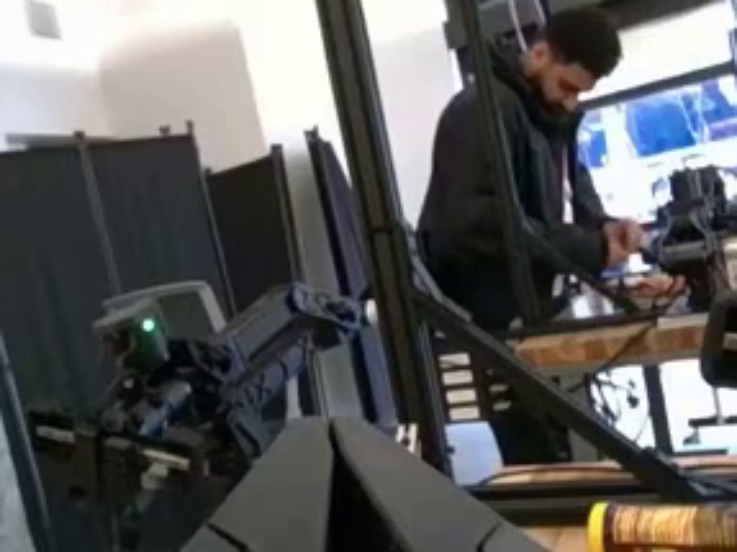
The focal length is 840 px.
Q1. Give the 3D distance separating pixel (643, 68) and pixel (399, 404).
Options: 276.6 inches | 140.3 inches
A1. 140.3 inches

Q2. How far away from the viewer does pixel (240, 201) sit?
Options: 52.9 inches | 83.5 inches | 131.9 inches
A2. 131.9 inches

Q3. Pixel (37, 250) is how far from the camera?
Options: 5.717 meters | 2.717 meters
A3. 2.717 meters

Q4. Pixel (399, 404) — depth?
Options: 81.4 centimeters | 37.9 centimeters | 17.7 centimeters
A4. 81.4 centimeters

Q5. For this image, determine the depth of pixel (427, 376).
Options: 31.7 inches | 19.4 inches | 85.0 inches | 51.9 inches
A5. 31.7 inches

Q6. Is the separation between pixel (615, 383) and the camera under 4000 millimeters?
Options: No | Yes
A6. Yes

